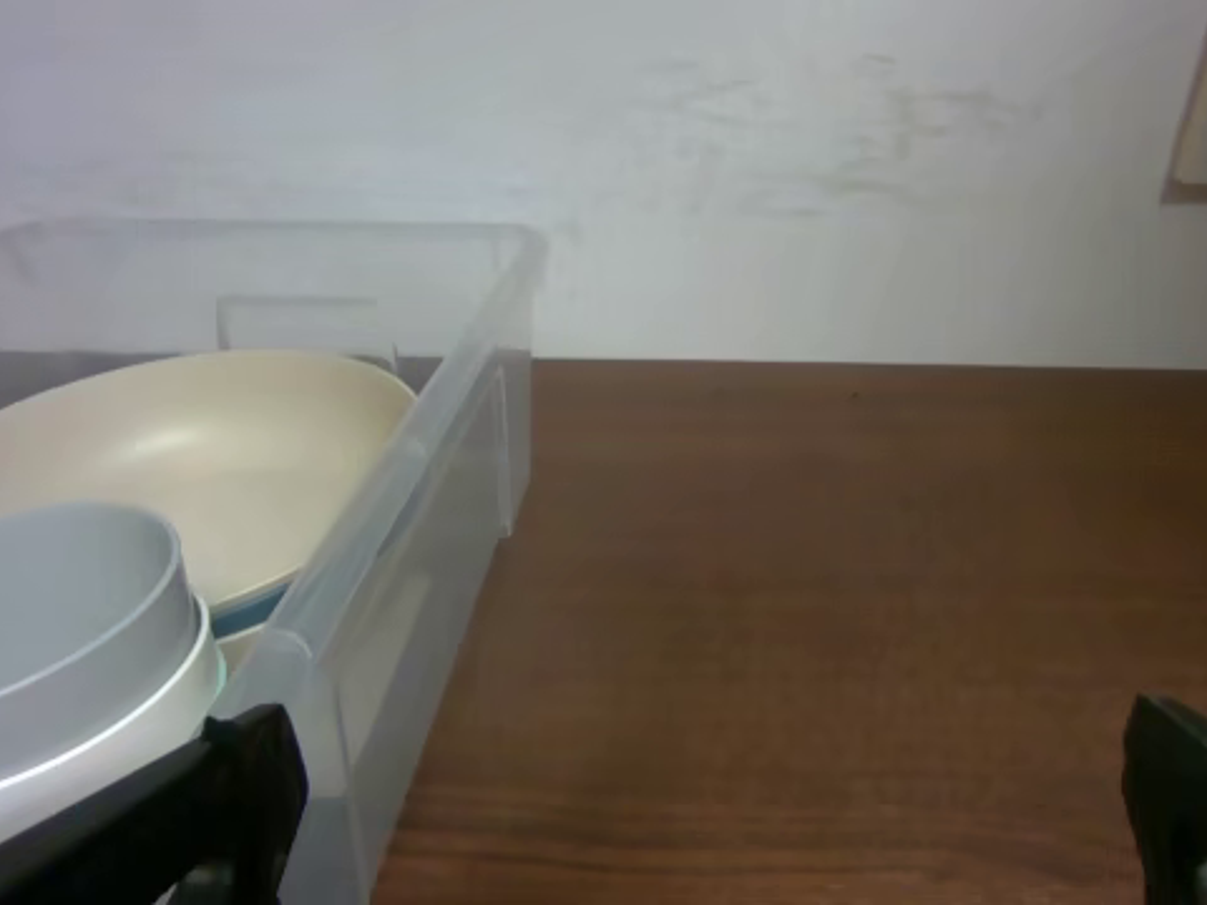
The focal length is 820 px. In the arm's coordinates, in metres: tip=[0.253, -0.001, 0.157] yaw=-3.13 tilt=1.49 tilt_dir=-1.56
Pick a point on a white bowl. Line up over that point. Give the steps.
White bowl: pixel (8, 589)
Where the gripper would land: below the image
Gap right in the image ~ -0.174 m
Gap up in the image ~ 0.096 m
Image right, in the arm's axes = (cos(yaw), sin(yaw)) = (cos(-3.13), sin(-3.13)) = (-1.000, -0.012)
Image up, in the arm's axes = (-sin(yaw), cos(yaw)) = (0.012, -1.000)
Move = gap right * image right + gap up * image up = -0.174 * (-1.000, -0.012) + 0.096 * (0.012, -1.000) = (0.175, -0.094) m
Goal = tip + move = (0.253, -0.001) + (0.175, -0.094) = (0.428, -0.095) m
Length of the move = sqrt(0.175**2 + (-0.094)**2) = 0.199 m
Lined up before the move (within 0.02 m)? 0.199 >= 0.02, so no
